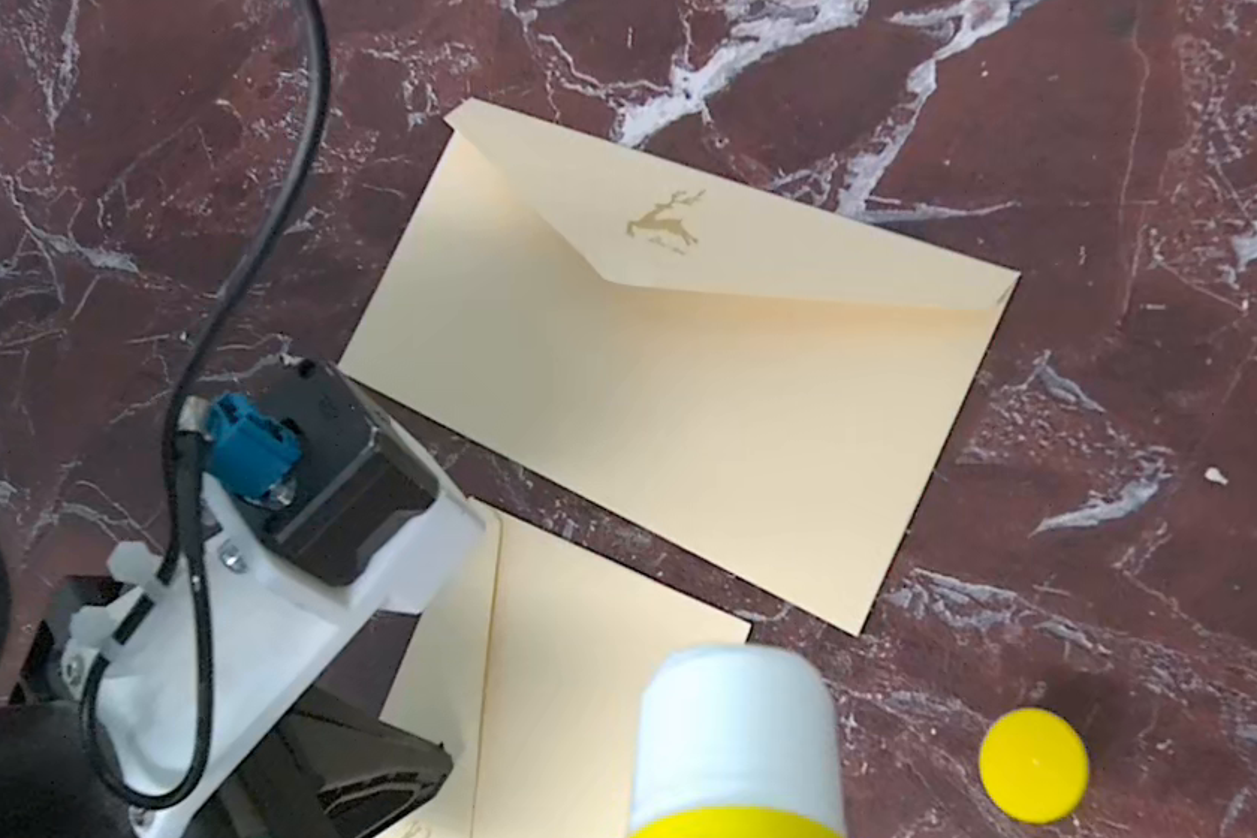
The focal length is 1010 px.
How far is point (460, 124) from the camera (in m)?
0.378
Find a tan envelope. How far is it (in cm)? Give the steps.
Pixel: (684, 340)
Endpoints: (598, 502), (739, 186)
Apparent span = √((739 − 598)² + (502 − 186)²) = 346 px
True span ≈ 10.7 cm
Distance from the camera = focal length × true span ÷ apparent span = 1010 × 10.7 ÷ 346 = 31.2 cm
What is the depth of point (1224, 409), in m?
0.269
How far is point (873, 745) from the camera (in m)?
0.282
